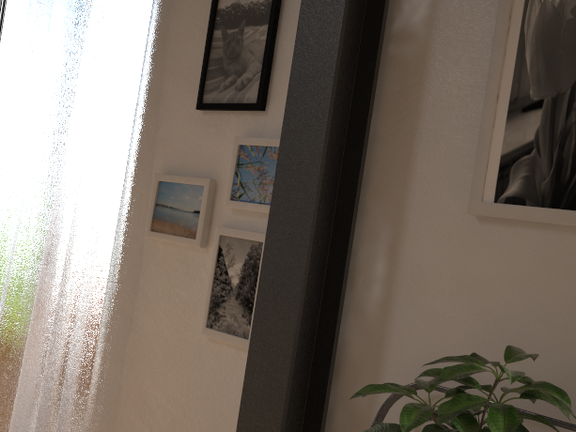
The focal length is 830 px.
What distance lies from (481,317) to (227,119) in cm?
92

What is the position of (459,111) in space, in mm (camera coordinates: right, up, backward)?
(349, 214, -1697)

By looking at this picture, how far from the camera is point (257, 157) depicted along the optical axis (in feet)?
6.83

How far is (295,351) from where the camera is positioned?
67.5 inches

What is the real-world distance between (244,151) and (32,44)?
104 centimetres

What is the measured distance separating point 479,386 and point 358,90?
2.58ft

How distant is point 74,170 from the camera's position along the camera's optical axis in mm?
2629

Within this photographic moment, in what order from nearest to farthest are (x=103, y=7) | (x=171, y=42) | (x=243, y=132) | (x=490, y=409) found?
(x=490, y=409) → (x=243, y=132) → (x=171, y=42) → (x=103, y=7)

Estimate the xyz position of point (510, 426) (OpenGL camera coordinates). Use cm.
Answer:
(31, -30, -117)

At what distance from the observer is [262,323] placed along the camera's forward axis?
1.78 metres

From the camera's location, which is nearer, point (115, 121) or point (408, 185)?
point (408, 185)

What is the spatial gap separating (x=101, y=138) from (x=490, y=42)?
1332 millimetres

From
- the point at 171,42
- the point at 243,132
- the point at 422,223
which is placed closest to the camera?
the point at 422,223

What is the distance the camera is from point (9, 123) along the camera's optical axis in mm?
2759

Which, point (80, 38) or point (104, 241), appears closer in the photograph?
point (104, 241)

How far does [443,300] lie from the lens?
1.67 metres

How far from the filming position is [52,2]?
8.94ft

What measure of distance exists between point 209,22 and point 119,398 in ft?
3.59

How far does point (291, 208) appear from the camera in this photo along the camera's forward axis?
5.77 ft

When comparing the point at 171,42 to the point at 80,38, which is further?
the point at 80,38

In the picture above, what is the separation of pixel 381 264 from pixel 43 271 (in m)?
1.26

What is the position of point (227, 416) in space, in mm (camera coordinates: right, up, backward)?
(-150, -501, -2074)

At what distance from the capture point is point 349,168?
5.99 feet
